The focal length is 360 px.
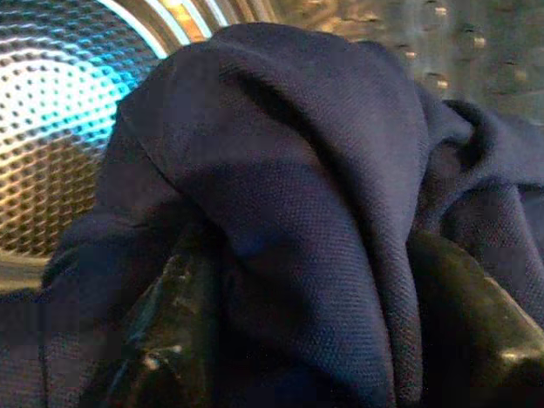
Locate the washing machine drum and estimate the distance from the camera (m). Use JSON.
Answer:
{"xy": [57, 127], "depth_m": 0.417}

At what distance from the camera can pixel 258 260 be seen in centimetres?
7.0

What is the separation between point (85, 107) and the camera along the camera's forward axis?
0.427 metres

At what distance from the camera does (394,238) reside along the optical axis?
66mm

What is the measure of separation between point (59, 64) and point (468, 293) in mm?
471

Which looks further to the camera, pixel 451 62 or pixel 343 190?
pixel 451 62

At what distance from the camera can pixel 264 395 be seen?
71mm

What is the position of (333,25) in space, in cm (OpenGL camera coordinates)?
(7.0, 20.3, -40.1)

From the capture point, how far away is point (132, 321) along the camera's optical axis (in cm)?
6.1

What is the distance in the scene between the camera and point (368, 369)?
61mm

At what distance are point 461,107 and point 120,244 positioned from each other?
0.366 ft

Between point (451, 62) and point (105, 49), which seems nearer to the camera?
point (451, 62)

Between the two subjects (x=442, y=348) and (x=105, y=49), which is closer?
(x=442, y=348)

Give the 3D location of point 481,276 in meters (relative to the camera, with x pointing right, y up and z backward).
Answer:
(0.040, -0.014, -0.067)

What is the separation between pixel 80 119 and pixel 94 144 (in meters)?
0.033

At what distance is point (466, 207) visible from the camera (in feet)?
0.319

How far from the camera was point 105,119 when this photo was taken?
0.440 m
